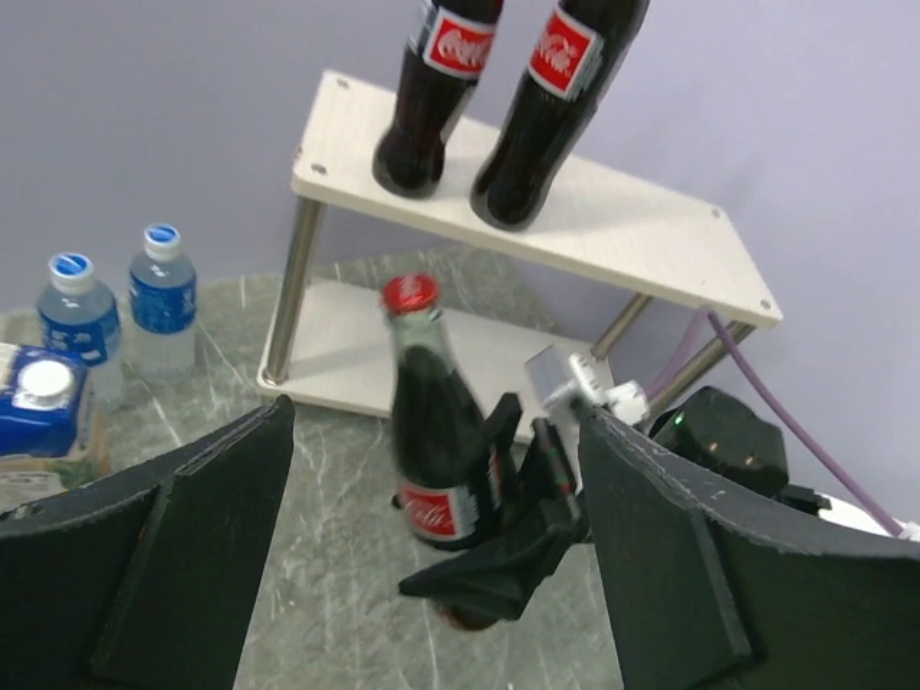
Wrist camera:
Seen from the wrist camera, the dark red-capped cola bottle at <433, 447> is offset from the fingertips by 0.8 cm to the left.
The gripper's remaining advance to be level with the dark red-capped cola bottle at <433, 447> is 7.0 cm.
